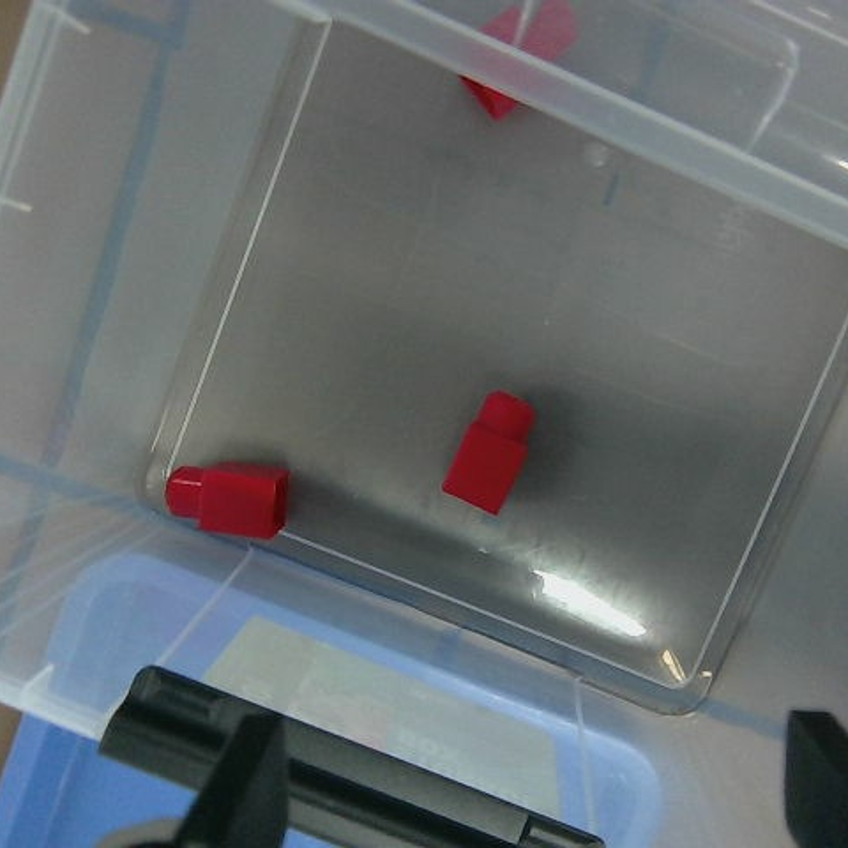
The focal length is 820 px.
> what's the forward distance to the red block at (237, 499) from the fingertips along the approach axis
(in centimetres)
approx. 24.8cm
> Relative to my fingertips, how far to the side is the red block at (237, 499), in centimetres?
left: 13.1cm
